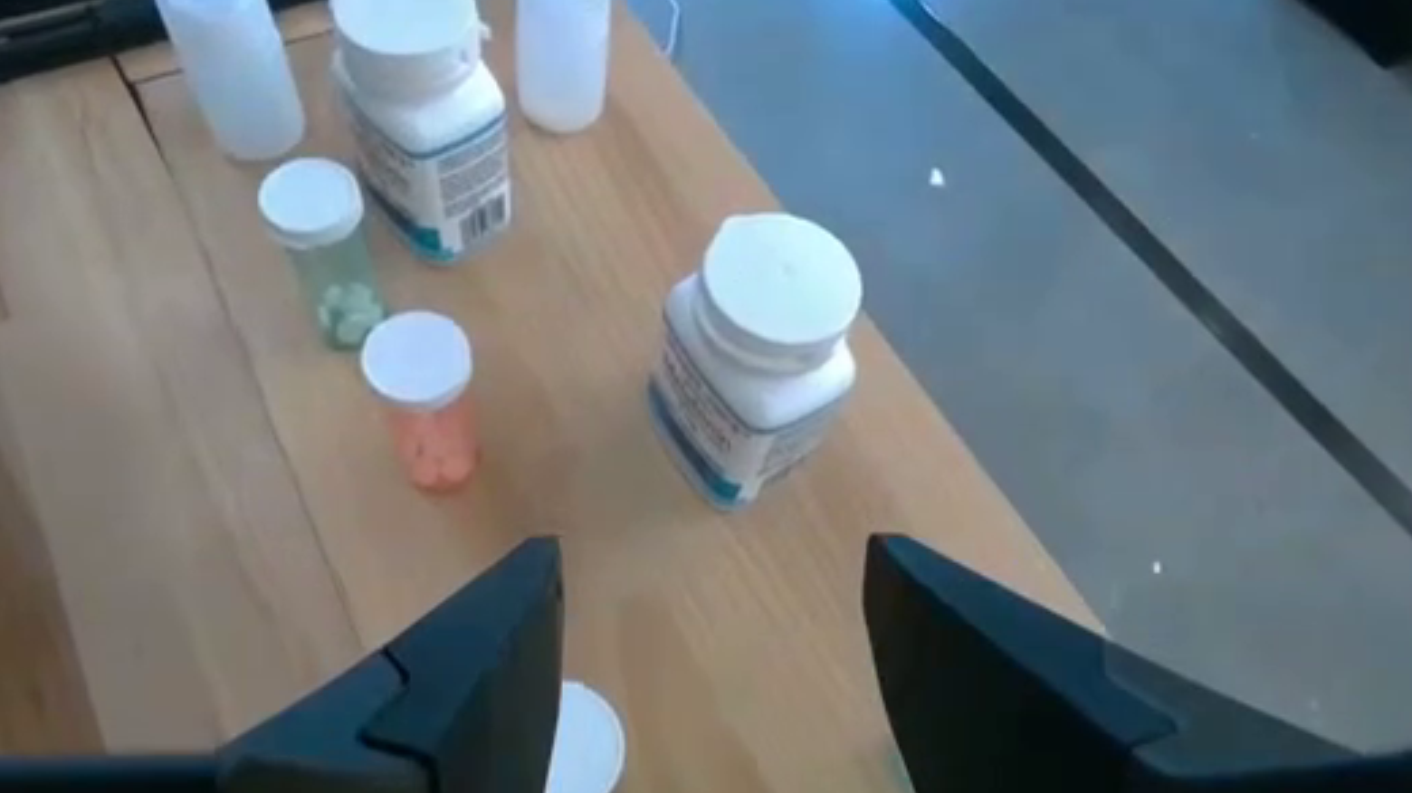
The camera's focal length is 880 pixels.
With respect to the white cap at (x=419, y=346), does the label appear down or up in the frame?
up
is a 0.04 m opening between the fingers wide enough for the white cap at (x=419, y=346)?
yes
